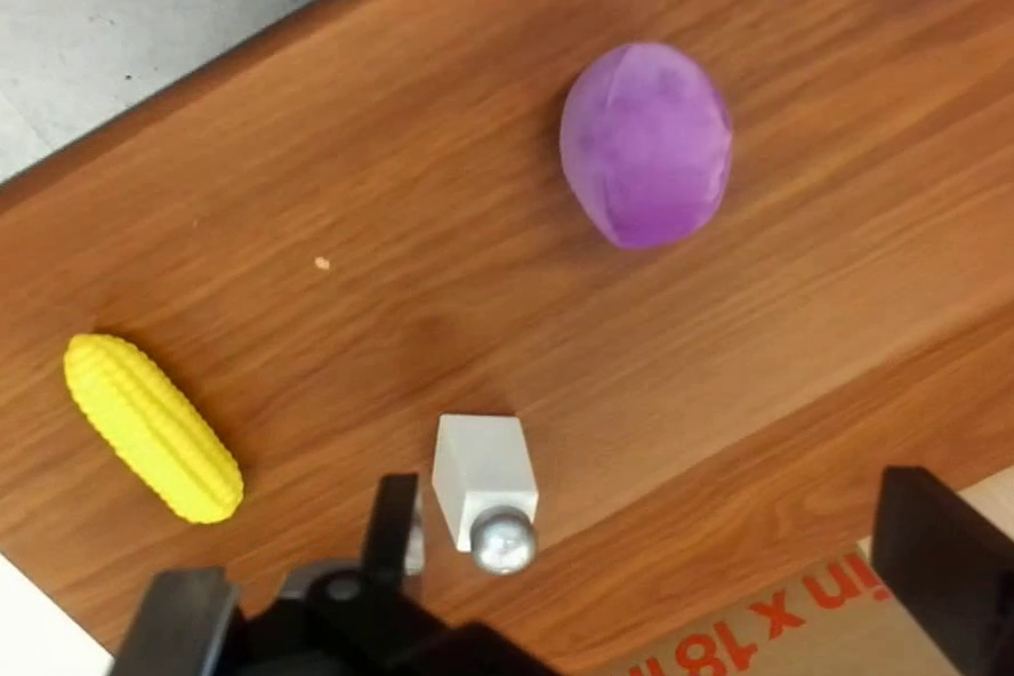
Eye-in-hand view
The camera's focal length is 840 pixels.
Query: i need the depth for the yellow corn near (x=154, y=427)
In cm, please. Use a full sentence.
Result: The camera sees the yellow corn near (x=154, y=427) at a depth of 31.3 cm.
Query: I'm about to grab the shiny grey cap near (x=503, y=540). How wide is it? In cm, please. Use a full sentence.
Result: Side to side, the width of the shiny grey cap near (x=503, y=540) is about 2.4 cm.
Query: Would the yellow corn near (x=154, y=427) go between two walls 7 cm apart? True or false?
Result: true
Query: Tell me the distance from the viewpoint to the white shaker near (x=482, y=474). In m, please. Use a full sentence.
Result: The camera sees the white shaker near (x=482, y=474) at a depth of 0.326 m.
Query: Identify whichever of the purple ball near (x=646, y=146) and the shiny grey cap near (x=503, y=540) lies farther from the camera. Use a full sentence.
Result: Depth comparison of the purple ball near (x=646, y=146) and the shiny grey cap near (x=503, y=540): the farther is the shiny grey cap.
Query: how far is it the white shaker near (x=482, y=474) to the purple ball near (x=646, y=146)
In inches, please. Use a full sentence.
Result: The direct distance between the white shaker near (x=482, y=474) and the purple ball near (x=646, y=146) works out to 5.3 in.
